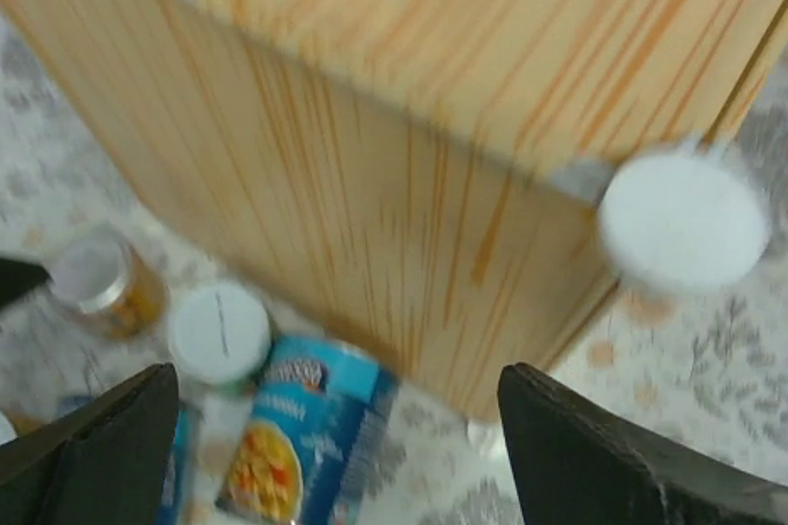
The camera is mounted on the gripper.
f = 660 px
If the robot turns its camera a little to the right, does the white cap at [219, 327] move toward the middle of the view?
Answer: no
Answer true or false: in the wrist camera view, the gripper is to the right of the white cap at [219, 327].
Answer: true
